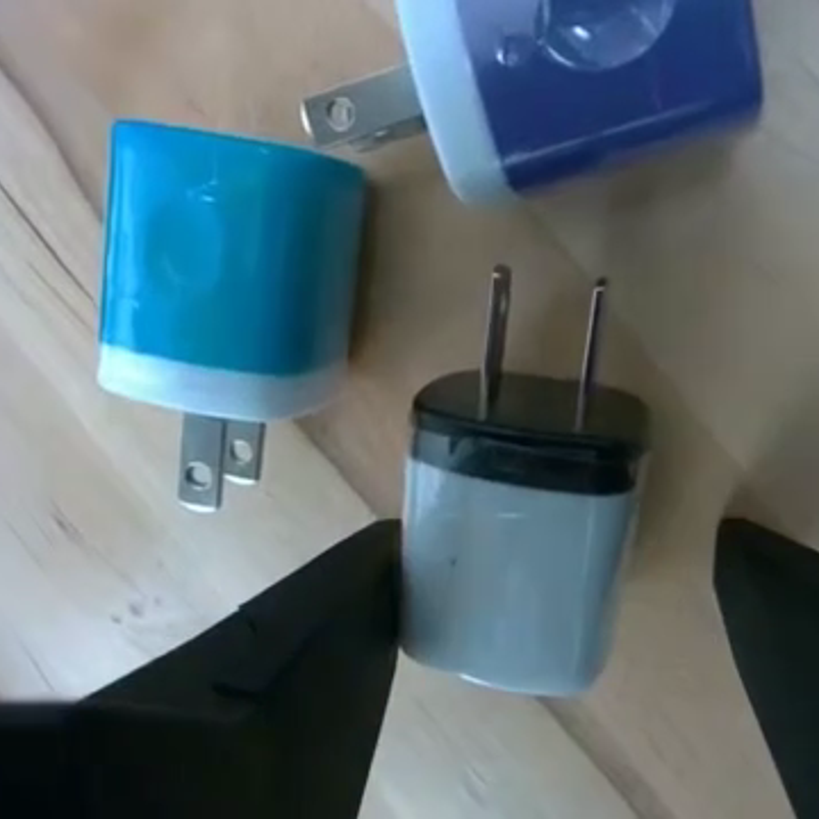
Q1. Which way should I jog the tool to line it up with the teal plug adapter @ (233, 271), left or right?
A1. left

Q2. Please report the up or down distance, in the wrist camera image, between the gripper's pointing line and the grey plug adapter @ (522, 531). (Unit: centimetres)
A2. 1.7 centimeters up

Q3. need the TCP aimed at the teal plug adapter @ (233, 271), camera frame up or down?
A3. up

